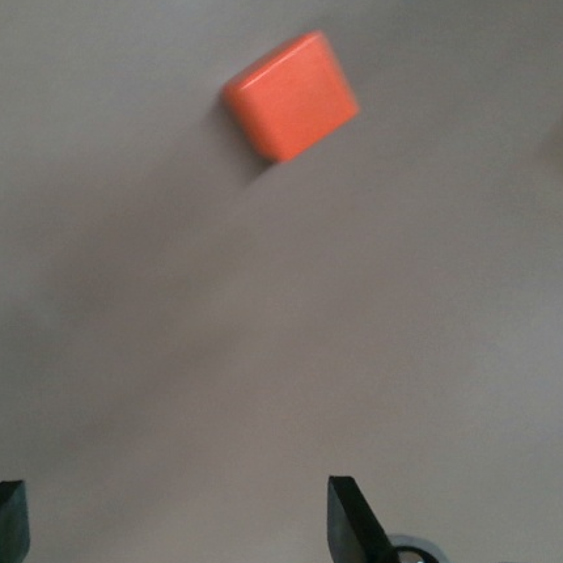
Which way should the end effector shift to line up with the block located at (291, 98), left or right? Right.
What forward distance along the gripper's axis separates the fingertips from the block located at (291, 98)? About 12.3 cm.
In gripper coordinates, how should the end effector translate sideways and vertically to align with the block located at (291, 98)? 5.3 cm right, 15.8 cm up.
